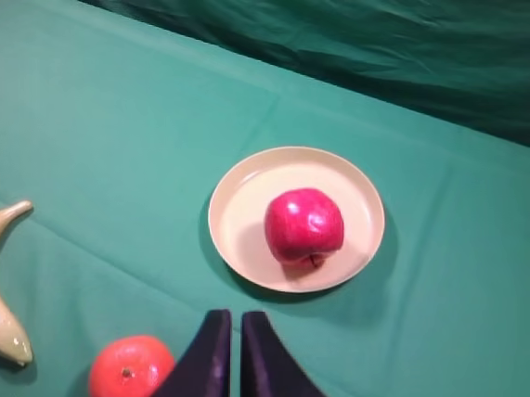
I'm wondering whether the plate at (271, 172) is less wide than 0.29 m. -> yes
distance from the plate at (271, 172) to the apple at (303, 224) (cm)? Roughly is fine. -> roughly 12 cm
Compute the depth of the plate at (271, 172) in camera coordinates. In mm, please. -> roughly 551 mm
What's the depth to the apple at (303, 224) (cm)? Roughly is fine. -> roughly 44 cm
